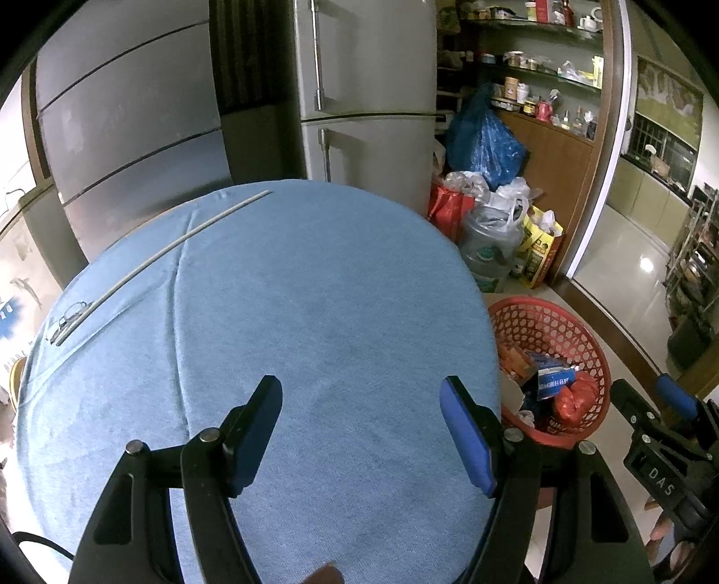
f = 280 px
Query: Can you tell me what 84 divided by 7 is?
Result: 84 divided by 7 is 12.
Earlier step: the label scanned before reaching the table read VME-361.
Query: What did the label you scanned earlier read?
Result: The label I scanned earlier read VME-361.
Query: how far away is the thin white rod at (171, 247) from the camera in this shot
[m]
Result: 0.430 m
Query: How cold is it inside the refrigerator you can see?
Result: I can't tell the temperature inside the refrigerator from a photo.
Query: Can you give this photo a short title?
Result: Cloth-covered table beside a fridge
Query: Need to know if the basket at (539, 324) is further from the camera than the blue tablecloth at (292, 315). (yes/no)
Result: yes
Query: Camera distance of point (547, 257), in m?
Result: 1.042 m
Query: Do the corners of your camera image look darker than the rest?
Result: Yes, the corners fade to black, as is common with a wide-angle lens.
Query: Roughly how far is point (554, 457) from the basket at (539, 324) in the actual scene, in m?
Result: 0.410 m
